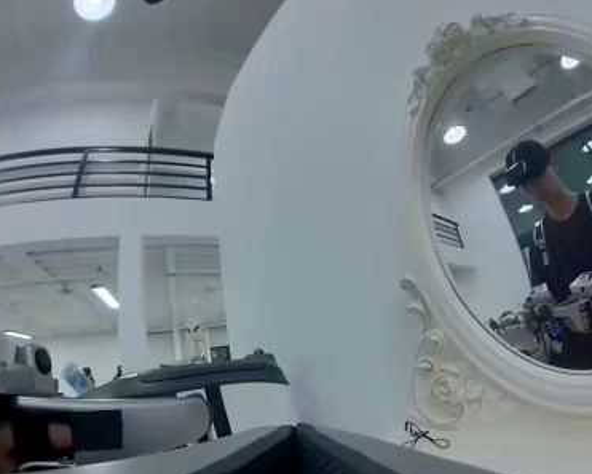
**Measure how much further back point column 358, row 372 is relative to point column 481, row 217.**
approx. 201 mm

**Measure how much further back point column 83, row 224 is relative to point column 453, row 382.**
approx. 1676 mm

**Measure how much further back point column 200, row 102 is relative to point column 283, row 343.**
approx. 2689 mm

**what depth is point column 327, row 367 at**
approx. 726 mm

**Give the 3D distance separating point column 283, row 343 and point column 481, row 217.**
approx. 935 mm

